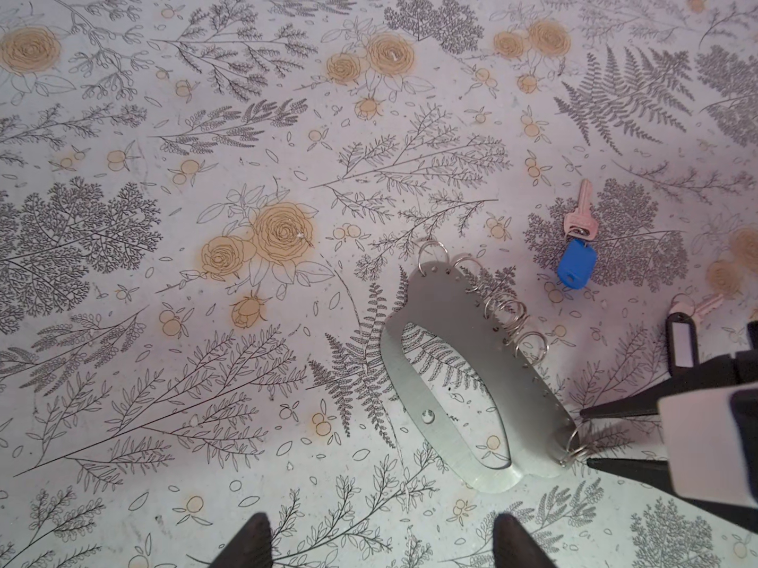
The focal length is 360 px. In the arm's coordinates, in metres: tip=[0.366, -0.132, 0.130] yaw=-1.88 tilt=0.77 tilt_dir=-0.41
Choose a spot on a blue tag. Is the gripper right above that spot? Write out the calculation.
Blue tag: at (578, 261)
Spot straight below the gripper: (360, 486)
Gap right in the image ≈ 0.153 m
Gap up in the image ≈ 0.138 m
Image right, in the arm's axes = (cos(yaw), sin(yaw)) = (cos(-1.88), sin(-1.88)) = (-0.304, -0.953)
Image up, in the arm's axes = (-sin(yaw), cos(yaw)) = (0.953, -0.304)
Move = gap right × image right + gap up × image up = 0.153 × (-0.304, -0.953) + 0.138 × (0.953, -0.304) = (0.085, -0.188) m
Target = tip + move = (0.366, -0.132) + (0.085, -0.188) = (0.451, -0.320) m
Length of the move = √(0.085² + (-0.188)²) = 0.206 m
Lined up (within 0.02 m)? 0.206 ≥ 0.02, so no
